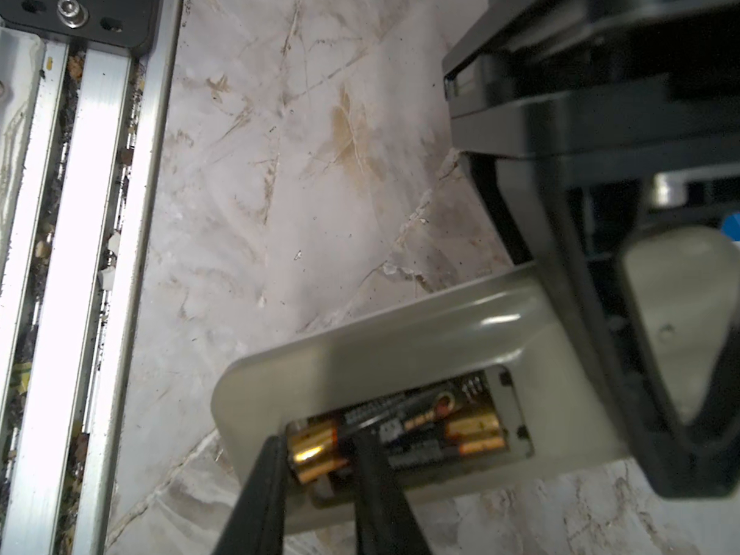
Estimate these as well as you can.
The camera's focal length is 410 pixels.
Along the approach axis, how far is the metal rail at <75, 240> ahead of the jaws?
~4.7 in
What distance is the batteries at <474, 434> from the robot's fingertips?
~1.5 in
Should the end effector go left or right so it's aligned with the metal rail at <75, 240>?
left
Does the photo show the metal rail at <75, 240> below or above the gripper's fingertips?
above
